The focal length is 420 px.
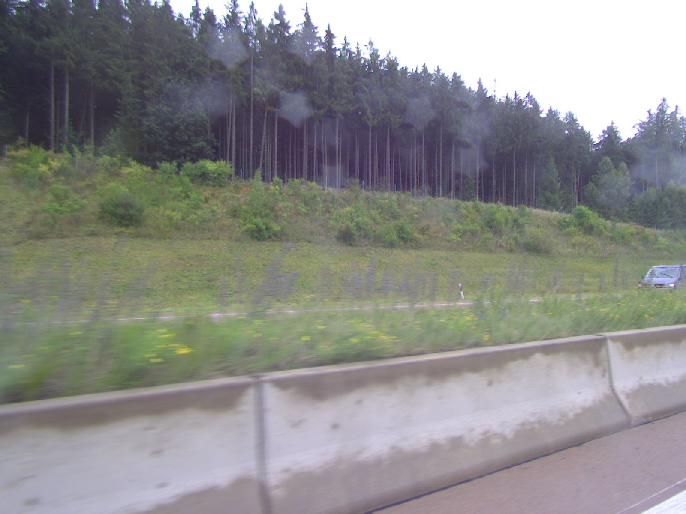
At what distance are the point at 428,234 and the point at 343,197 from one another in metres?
10.8

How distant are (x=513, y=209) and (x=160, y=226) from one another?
52.2 metres

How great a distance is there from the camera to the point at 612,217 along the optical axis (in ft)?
219

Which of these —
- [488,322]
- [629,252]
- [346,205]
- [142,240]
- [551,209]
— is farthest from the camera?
[551,209]

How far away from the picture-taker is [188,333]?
2.99m

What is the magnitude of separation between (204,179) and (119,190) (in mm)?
11089

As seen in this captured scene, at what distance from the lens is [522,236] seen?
47246 millimetres

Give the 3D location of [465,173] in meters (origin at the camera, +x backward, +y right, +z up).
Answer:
(-71.64, 21.05, 13.75)

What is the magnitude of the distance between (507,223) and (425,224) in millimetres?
12646

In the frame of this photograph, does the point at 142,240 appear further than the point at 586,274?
No

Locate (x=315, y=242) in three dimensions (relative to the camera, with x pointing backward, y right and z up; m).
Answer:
(-34.82, -2.25, 1.12)

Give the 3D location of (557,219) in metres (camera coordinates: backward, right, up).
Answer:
(-62.10, 32.12, 5.40)

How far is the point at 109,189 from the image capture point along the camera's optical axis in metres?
33.7

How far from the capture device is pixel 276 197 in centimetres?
4234

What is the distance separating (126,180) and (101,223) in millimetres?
6208

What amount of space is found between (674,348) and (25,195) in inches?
1440

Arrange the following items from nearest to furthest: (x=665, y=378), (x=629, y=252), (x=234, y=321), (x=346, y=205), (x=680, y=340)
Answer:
1. (x=234, y=321)
2. (x=665, y=378)
3. (x=680, y=340)
4. (x=346, y=205)
5. (x=629, y=252)

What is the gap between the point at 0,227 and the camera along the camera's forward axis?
1016 inches

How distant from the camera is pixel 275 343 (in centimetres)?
286

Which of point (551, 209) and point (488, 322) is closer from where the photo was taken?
point (488, 322)

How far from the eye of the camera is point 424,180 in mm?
74652

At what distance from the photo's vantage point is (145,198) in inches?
1312

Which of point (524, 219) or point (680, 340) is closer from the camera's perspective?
point (680, 340)
